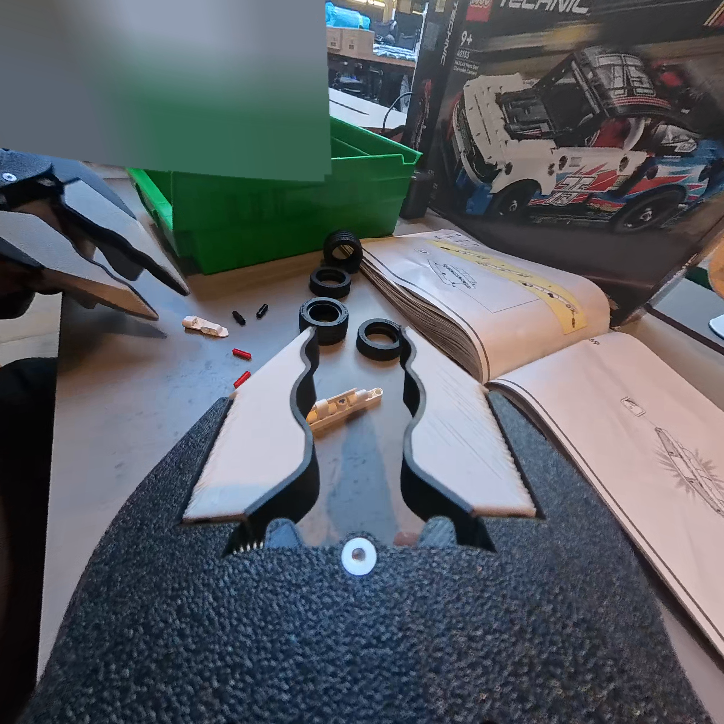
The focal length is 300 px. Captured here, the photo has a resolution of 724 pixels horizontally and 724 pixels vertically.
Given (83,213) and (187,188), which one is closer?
(83,213)

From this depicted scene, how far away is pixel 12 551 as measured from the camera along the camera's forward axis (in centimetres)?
21.3

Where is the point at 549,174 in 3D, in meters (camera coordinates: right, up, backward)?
(0.221, 0.221, -0.357)

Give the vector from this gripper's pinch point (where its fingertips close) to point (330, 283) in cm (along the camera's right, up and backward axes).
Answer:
(-3.5, 7.4, -18.5)

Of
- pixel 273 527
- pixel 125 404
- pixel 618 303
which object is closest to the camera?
pixel 273 527

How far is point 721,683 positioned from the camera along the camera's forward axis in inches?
5.62

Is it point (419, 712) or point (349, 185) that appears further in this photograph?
point (349, 185)

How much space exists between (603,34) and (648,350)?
0.983ft

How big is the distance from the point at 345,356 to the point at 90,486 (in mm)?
181

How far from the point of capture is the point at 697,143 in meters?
0.253

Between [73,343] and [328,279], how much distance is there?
227 millimetres

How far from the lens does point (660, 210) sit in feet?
0.927

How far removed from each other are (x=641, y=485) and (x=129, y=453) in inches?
12.77

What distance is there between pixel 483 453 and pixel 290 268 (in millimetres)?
321

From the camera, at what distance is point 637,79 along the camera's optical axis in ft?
0.898

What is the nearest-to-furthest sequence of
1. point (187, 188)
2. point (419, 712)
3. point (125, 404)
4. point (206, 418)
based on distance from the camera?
point (419, 712), point (206, 418), point (125, 404), point (187, 188)

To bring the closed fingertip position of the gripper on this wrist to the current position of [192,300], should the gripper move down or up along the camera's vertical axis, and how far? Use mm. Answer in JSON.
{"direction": "up", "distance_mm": 44}

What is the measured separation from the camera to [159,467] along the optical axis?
7.1 cm

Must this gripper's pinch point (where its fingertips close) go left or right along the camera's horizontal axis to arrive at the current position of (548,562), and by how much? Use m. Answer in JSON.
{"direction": "right", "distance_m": 0.034}

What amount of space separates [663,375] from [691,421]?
48 mm

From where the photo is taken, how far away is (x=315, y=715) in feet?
0.120

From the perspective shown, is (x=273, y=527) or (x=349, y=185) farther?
(x=349, y=185)

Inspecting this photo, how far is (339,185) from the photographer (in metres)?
0.331

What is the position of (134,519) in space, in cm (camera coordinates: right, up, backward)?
(-4.5, -3.1, -6.1)

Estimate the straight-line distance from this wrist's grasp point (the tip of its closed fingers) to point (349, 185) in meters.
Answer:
0.261

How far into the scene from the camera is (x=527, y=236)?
401 millimetres

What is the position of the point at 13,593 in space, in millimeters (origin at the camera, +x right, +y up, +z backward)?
(-230, -153, -200)
